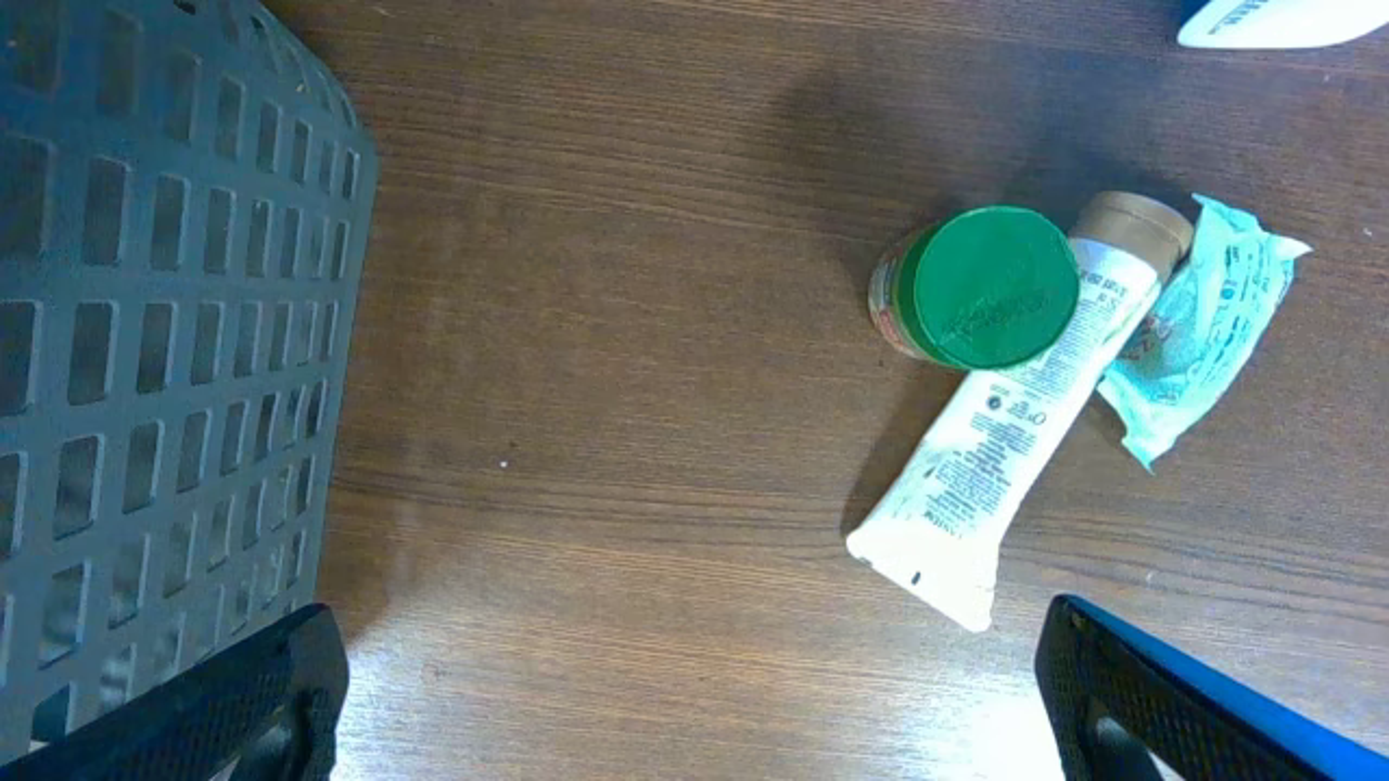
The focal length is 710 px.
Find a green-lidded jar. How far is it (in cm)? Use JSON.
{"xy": [977, 280], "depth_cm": 27.6}
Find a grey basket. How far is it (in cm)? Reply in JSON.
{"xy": [189, 152], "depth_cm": 20.3}
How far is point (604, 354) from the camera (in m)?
0.37
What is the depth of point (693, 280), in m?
0.36
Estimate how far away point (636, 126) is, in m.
0.35
